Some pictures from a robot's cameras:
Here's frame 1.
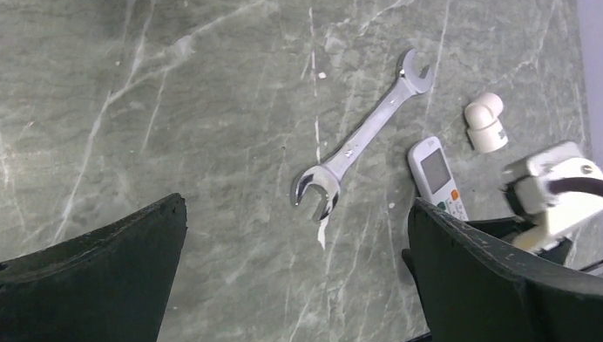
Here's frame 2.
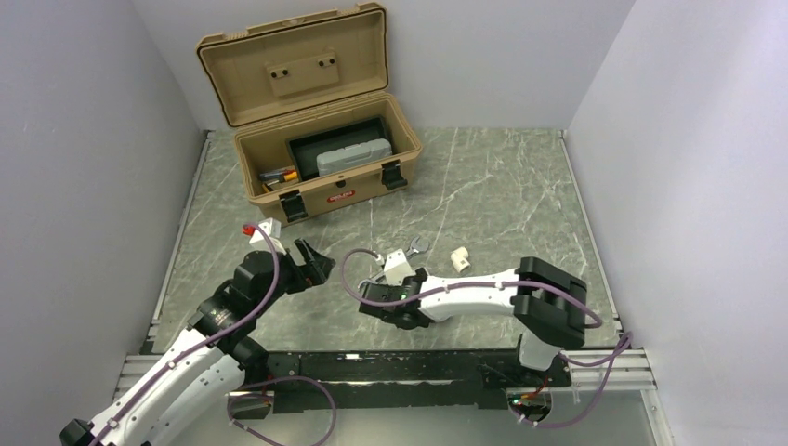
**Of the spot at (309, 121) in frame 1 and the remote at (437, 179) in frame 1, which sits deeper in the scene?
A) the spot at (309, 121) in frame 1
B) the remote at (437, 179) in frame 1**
B

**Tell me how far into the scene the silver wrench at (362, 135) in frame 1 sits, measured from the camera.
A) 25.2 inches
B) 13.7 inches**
B

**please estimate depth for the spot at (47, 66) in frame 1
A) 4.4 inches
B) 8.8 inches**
B

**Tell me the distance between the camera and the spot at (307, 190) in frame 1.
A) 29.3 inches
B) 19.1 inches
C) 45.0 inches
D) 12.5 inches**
D

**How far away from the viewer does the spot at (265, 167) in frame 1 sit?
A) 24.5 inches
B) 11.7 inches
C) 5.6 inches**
B

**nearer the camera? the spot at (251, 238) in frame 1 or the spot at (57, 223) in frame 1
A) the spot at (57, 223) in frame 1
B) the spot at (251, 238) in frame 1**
A

